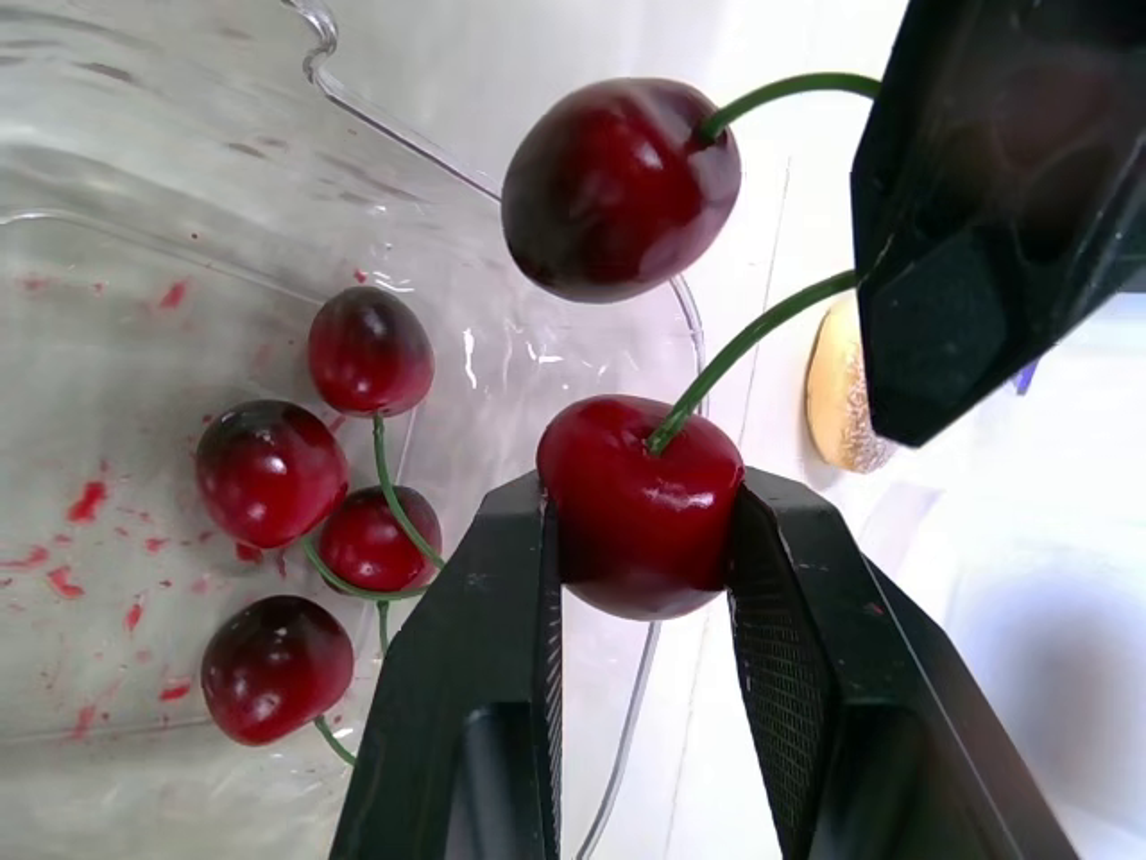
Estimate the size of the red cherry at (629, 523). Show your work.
Actual size ≈ 2.8 cm
Edges: (614, 613), (651, 402)
Size in pixels = √((651 − 614)² + (613 − 402)²) = 214 px
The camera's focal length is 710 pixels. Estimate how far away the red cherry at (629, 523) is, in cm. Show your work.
Depth = focal length × actual size / size in pixels = 710 × 2.8 / 214 = 9.3 cm
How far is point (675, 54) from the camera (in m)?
0.238
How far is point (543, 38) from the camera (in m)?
0.196
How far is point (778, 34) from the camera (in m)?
0.281
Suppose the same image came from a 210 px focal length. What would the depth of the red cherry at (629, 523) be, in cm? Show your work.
Depth = focal length × actual size / size in pixels = 210 × 2.8 / 214 = 2.7 cm
